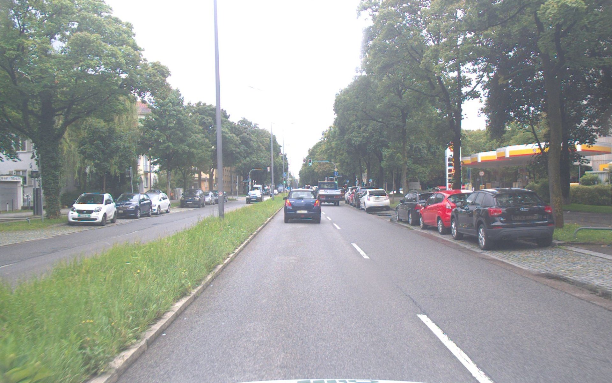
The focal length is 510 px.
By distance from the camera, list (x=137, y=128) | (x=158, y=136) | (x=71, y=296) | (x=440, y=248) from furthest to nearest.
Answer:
(x=137, y=128), (x=158, y=136), (x=440, y=248), (x=71, y=296)

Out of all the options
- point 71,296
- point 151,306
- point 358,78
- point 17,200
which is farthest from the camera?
point 17,200

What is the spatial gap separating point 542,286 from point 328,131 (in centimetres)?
6277

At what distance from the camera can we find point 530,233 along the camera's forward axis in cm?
1289

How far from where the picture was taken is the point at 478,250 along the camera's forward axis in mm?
13116

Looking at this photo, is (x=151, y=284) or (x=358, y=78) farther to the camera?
(x=358, y=78)

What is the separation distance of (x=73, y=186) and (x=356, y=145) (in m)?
29.3

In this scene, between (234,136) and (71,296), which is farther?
(234,136)

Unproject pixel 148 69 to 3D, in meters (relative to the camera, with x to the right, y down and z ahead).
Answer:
(-9.07, -6.32, 28.74)

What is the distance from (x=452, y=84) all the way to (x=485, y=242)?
14177 millimetres

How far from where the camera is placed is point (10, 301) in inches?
184

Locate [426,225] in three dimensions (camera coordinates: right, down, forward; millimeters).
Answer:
(4508, 1378, 20162)

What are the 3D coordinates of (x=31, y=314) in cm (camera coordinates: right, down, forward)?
(-231, 99, 426)

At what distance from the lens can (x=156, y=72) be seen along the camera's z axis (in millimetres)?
27076

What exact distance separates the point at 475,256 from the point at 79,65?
904 inches

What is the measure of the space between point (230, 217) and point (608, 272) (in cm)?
1155

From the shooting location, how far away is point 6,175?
1886 inches

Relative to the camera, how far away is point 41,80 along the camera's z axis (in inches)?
1044

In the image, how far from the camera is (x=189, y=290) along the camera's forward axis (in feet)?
22.5

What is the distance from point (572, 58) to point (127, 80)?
21157 mm

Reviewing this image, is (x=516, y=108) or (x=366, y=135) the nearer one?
(x=516, y=108)

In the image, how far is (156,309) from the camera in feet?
17.9

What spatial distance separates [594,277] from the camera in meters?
9.20
